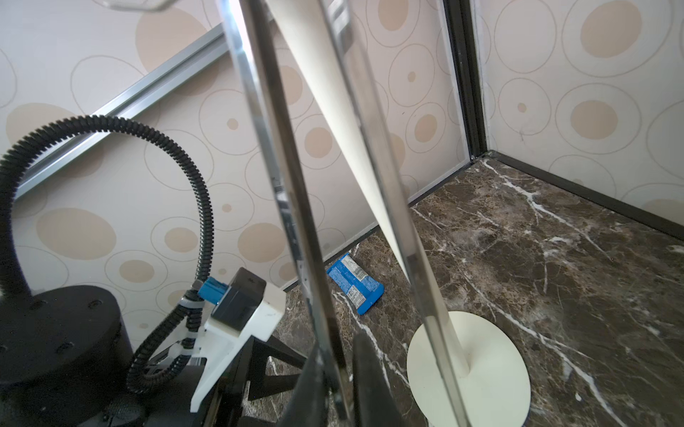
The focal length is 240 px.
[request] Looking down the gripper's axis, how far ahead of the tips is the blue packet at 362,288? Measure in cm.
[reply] 27.5 cm
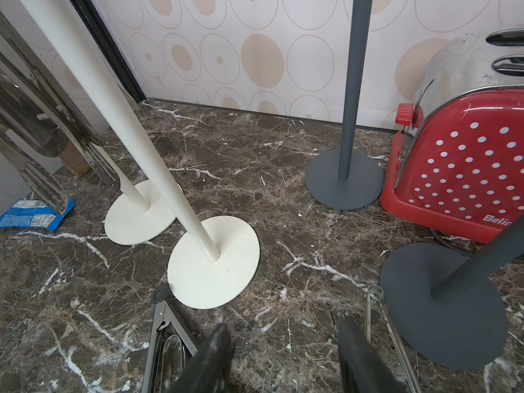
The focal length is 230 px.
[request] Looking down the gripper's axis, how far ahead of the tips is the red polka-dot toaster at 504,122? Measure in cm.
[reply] 15.7 cm
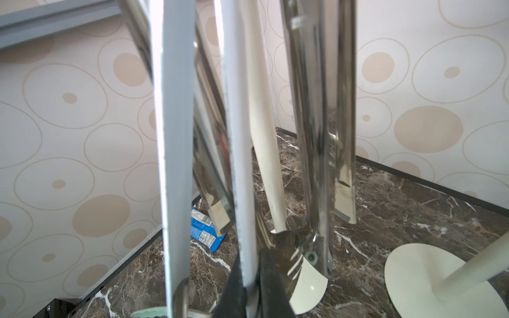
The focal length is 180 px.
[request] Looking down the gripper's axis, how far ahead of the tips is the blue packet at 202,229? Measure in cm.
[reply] 24.6 cm
